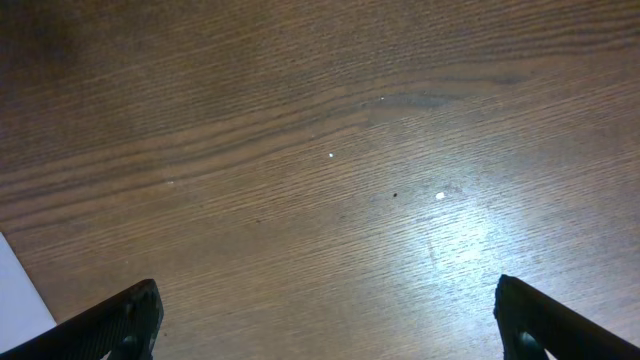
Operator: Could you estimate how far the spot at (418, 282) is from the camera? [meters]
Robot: 0.235 m
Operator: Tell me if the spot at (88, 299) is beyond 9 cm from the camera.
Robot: yes
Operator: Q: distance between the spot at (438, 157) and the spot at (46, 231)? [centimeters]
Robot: 25.3 cm
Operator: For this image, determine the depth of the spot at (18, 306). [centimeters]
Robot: 21.3 cm
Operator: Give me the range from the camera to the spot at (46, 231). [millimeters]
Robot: 202 mm
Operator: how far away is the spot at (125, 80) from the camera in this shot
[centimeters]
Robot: 18.2 cm
